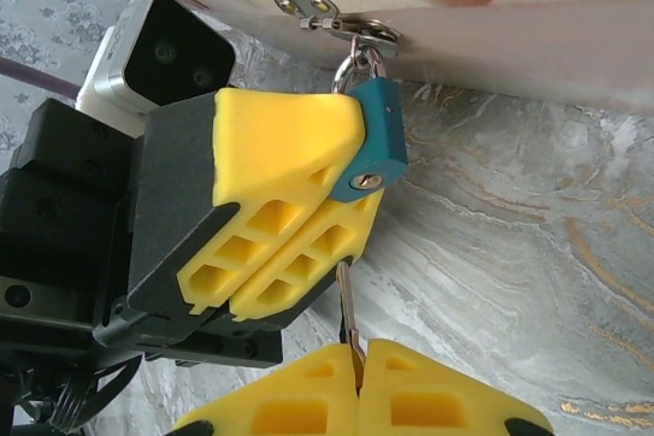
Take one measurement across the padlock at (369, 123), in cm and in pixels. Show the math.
True size ~ 3.9 cm
Edges: (368, 193), (372, 47)
Size in the image = sqrt((372 - 368)**2 + (193 - 47)**2) = 146 px
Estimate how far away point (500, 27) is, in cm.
9.4
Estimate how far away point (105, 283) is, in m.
0.130
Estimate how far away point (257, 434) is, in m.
0.066
